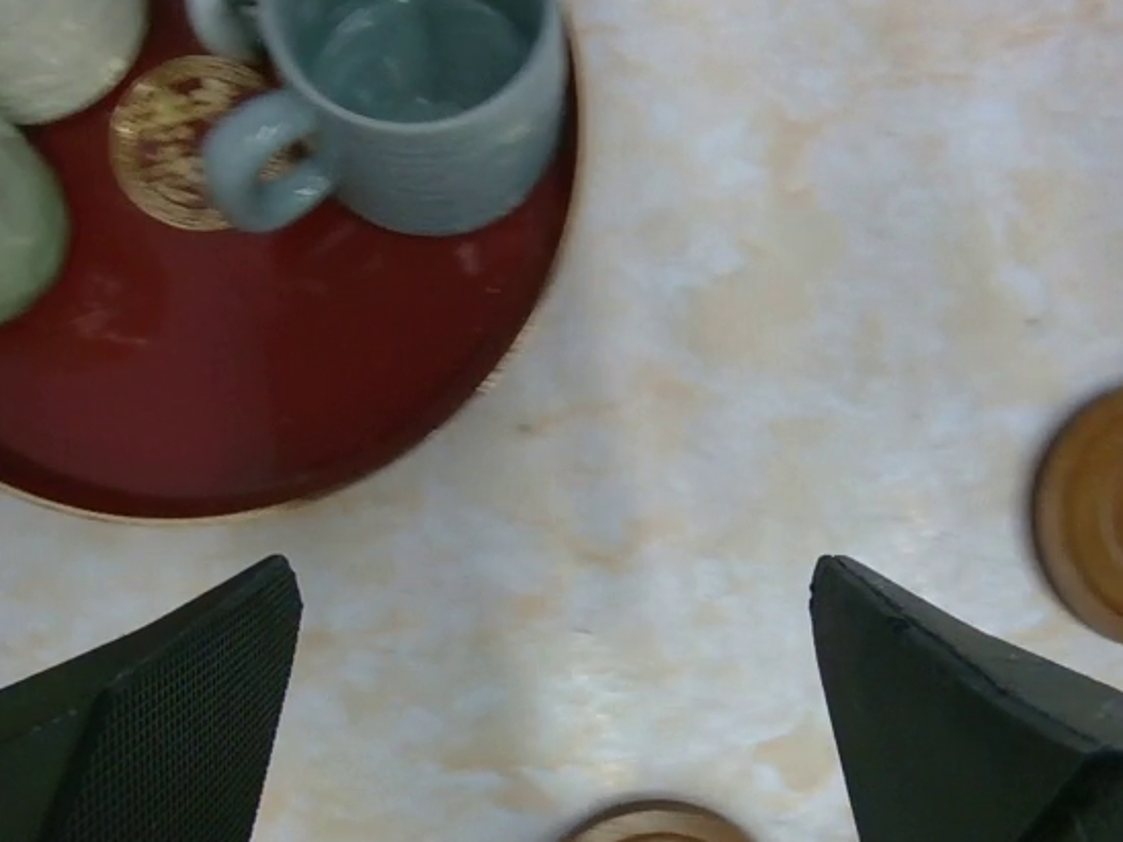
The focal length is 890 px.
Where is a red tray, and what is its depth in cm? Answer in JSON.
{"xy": [228, 367], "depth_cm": 34.5}
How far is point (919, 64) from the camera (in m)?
0.369
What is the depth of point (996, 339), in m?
0.364
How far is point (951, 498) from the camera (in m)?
0.360
